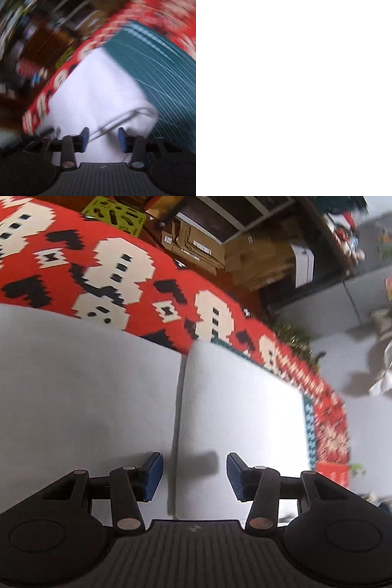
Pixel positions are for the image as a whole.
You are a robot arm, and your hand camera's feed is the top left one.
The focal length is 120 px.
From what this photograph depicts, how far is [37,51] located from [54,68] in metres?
0.340

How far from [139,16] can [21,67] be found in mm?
1701

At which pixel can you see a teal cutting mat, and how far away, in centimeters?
[179, 85], 17.1 centimeters

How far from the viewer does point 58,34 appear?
1.165 metres

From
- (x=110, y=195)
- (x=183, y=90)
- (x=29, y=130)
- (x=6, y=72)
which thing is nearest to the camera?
(x=110, y=195)

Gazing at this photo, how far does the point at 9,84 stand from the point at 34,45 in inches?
30.99

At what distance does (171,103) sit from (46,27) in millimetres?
1388

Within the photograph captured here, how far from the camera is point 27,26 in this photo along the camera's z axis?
1.003 m

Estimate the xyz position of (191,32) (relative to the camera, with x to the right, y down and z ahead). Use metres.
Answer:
(0.200, -0.145, 0.167)

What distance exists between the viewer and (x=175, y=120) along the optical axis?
0.532 feet

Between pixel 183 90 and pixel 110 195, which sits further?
pixel 183 90

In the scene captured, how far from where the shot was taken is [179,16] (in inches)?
7.48

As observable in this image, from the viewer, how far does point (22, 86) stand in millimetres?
1878

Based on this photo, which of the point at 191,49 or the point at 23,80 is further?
the point at 23,80

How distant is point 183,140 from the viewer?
0.143m

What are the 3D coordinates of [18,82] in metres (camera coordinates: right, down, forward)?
(-1.488, -0.292, 1.848)

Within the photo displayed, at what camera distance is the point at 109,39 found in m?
0.304

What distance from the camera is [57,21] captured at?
3.538 ft
